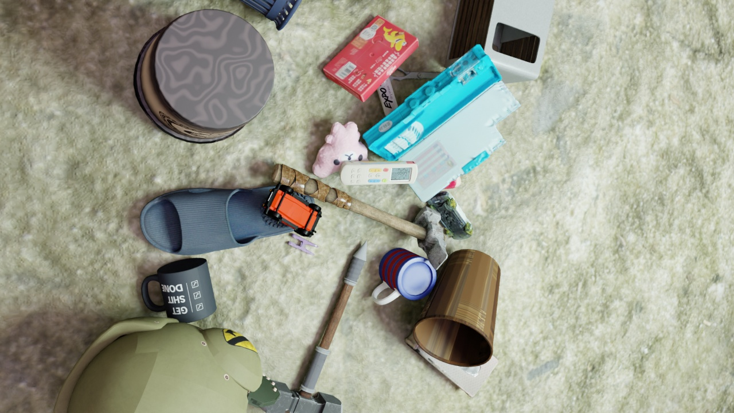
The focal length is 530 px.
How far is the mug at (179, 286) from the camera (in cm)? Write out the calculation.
Endpoints: (141, 290), (213, 290)
Real size ≈ 10.7 cm
Size in the image = 213 − 141 = 72 px
Depth = focal length × real size / size in the image = 530 × 10.7 / 72 = 78.8 cm
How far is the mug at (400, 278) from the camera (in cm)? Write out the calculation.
Endpoints: (379, 274), (436, 274)
Real size ≈ 10.0 cm
Size in the image = 436 − 379 = 57 px
Depth = focal length × real size / size in the image = 530 × 10.0 / 57 = 93.0 cm
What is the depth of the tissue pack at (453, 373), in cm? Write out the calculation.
Endpoints: (411, 334), (479, 389)
Real size ≈ 16.6 cm
Size in the image = √((479 − 411)² + (389 − 334)²) = 87 px
Depth = focal length × real size / size in the image = 530 × 16.6 / 87 = 101.1 cm
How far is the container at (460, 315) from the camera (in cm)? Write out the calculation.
Endpoints: (461, 249), (461, 366)
Real size ≈ 20.3 cm
Size in the image = 366 − 249 = 117 px
Depth = focal length × real size / size in the image = 530 × 20.3 / 117 = 92.0 cm
